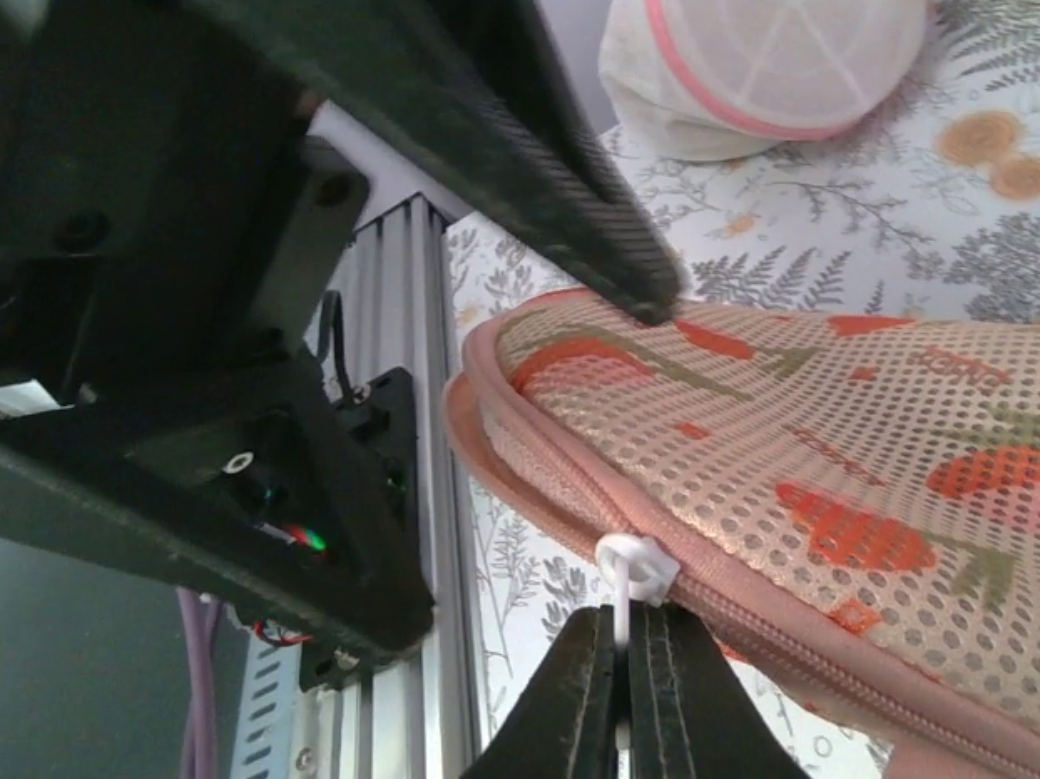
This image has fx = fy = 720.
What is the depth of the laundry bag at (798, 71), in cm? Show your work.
True size ≈ 17.7 cm
Edges: (601, 71), (907, 71)
Apparent size = 907 - 601 = 306 px
Distance = focal length · true size / apparent size = 720 · 17.7 / 306 = 41.6 cm
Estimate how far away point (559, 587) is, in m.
0.34
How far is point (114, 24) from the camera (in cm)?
9.2
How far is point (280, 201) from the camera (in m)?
0.14
